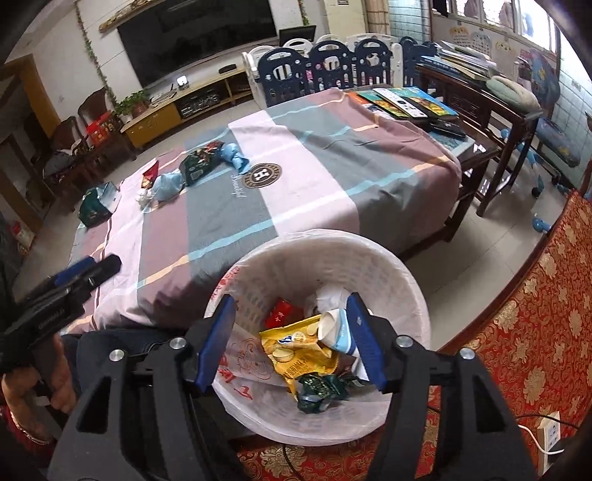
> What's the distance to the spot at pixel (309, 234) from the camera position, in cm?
Roughly 32.4 cm.
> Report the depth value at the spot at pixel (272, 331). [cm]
Somewhere near 37.1 cm.
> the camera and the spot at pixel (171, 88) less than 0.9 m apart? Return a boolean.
false
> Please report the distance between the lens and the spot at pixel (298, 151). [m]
Roughly 0.474 m.
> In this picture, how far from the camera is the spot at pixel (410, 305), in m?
Roughly 0.247 m.
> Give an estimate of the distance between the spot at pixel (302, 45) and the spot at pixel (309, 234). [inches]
Somewhere around 94.0 in.
